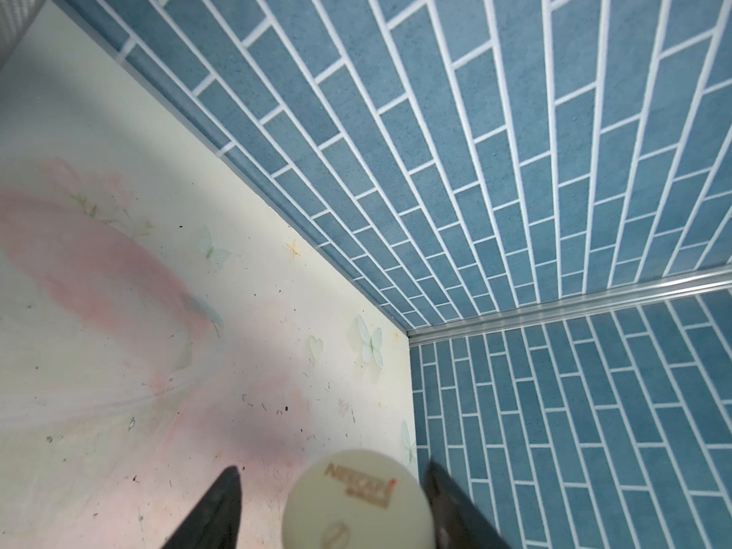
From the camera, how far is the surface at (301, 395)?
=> Maybe 15.0 in.
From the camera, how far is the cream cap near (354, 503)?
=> Maybe 3.1 in.
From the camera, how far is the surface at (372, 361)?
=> Maybe 23.3 in.
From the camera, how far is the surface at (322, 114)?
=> Maybe 14.4 in.
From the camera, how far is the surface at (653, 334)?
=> Maybe 25.9 in.
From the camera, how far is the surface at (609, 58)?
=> Maybe 13.5 in.
